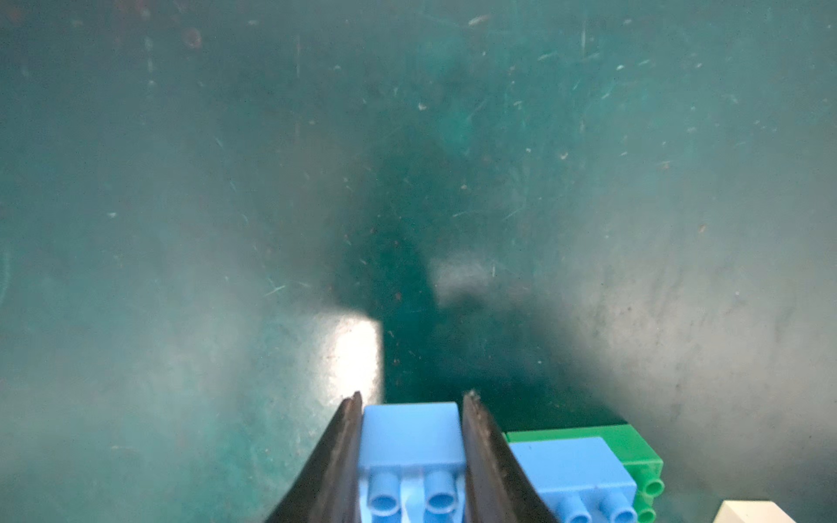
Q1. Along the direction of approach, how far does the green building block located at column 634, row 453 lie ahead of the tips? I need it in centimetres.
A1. Looks like 1.5 centimetres.

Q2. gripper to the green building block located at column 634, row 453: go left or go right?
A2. Right.

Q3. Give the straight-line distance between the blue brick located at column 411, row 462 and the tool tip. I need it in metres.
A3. Estimated at 0.015 metres.

